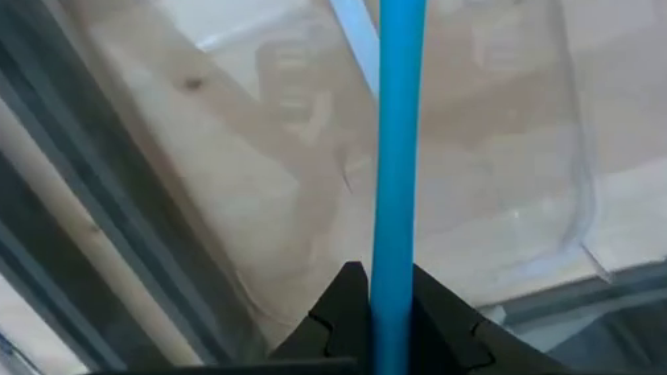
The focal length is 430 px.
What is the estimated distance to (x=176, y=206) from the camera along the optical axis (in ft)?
0.572

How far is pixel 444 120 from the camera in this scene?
0.145 metres

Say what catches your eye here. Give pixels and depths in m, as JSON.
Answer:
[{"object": "blue utensil", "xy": [402, 134], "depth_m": 0.065}]

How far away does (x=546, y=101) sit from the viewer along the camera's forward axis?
0.137 metres

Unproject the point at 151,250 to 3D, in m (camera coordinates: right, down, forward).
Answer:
(-0.072, 0.025, 0.170)

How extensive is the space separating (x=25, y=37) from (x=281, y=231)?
0.111 m

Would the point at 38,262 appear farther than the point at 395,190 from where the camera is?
Yes

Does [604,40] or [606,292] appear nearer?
[604,40]

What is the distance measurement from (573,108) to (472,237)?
0.182 feet

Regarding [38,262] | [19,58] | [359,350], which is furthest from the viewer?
[38,262]

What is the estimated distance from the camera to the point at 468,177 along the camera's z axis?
15.1 cm

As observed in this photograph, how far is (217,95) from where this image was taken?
6.07 inches

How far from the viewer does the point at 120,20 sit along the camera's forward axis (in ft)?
0.488

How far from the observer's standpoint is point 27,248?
0.180m

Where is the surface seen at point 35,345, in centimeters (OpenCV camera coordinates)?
(-14.1, 7.5, 20.1)

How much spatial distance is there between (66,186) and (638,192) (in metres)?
0.213

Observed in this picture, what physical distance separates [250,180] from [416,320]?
4.06 inches

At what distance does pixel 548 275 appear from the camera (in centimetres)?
16.0
